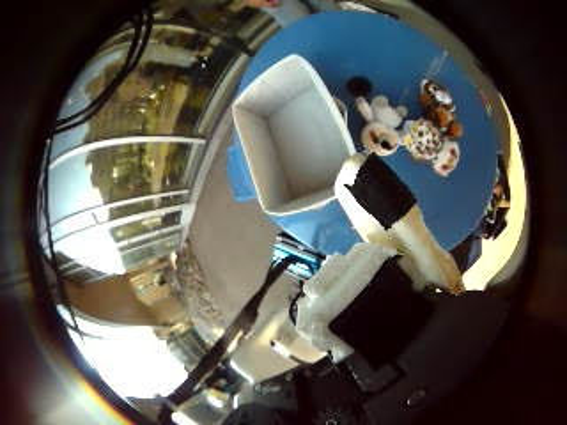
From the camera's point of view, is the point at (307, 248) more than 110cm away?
No

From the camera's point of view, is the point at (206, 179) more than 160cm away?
Yes

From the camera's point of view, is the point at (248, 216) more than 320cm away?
No

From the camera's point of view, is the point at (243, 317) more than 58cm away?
No

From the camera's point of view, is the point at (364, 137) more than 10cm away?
Yes

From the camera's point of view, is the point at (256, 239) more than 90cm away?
Yes

